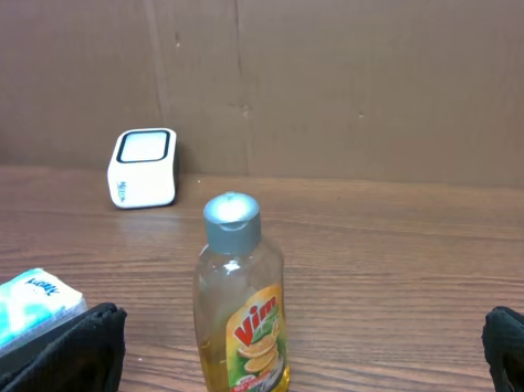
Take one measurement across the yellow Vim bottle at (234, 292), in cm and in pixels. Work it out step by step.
Real span ≈ 5.3 cm
Endpoints: (193, 295), (281, 290)
Span in the image = sqrt((281 - 193)^2 + (295 - 290)^2) = 88 px
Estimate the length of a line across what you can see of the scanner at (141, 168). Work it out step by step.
Real span ≈ 9.4 cm
Endpoints: (107, 168), (175, 168)
Span in the image = 175 - 107 = 68 px
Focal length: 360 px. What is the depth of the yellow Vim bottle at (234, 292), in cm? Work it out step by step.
Distance from the camera = focal length * real span / span in the image = 360 * 5.3 / 88 = 21.7 cm
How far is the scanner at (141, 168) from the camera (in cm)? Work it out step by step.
Distance from the camera = focal length * real span / span in the image = 360 * 9.4 / 68 = 49.8 cm
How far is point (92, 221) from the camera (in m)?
0.497
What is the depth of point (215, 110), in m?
0.606
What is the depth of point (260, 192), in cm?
58.6
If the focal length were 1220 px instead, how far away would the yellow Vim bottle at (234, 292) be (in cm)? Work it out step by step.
Distance from the camera = focal length * real span / span in the image = 1220 * 5.3 / 88 = 73.5 cm
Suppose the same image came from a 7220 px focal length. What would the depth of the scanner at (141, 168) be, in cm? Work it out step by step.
Distance from the camera = focal length * real span / span in the image = 7220 * 9.4 / 68 = 998.1 cm
